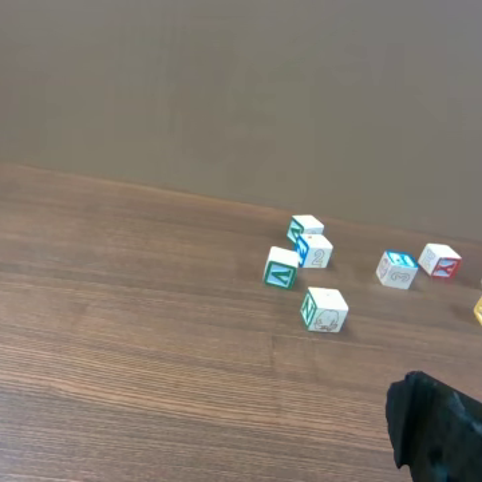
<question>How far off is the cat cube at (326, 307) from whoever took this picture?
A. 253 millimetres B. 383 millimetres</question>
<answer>B. 383 millimetres</answer>
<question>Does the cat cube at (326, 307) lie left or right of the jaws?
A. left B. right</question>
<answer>B. right</answer>
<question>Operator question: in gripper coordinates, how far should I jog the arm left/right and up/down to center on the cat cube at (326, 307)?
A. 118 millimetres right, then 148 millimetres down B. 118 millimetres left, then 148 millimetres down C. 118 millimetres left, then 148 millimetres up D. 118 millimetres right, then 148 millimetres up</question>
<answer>A. 118 millimetres right, then 148 millimetres down</answer>
